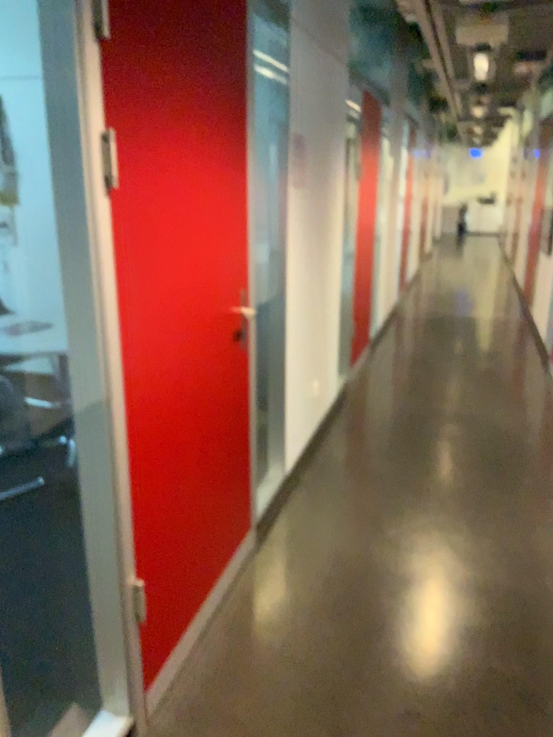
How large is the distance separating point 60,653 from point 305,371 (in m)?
1.83

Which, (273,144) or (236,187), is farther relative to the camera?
(273,144)

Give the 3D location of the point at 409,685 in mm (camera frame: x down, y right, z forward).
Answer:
(999, 411, 1919)

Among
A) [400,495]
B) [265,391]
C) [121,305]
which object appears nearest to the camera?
[121,305]

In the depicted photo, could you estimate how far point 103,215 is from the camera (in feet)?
4.54

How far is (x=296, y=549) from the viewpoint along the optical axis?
104 inches

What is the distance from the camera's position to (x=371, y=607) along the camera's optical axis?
230cm

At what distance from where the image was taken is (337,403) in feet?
13.5

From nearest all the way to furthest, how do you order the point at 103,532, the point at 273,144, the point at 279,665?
the point at 103,532 → the point at 279,665 → the point at 273,144

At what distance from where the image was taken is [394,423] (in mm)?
3861

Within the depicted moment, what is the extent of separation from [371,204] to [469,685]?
375 cm

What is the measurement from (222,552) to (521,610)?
3.68 feet

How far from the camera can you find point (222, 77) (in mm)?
1932

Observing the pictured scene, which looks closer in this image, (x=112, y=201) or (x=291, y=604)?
(x=112, y=201)

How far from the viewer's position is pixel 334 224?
11.7ft

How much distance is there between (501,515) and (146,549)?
188cm

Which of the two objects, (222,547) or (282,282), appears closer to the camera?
(222,547)

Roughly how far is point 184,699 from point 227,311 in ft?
4.01

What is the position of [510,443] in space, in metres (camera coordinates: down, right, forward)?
(0.49, 1.39, 3.69)

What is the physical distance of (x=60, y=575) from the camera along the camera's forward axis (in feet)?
8.25

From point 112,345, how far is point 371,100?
403 centimetres

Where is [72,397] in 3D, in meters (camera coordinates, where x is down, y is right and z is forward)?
(0.09, -0.48, 1.48)

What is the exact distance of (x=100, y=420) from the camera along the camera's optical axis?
1486 mm
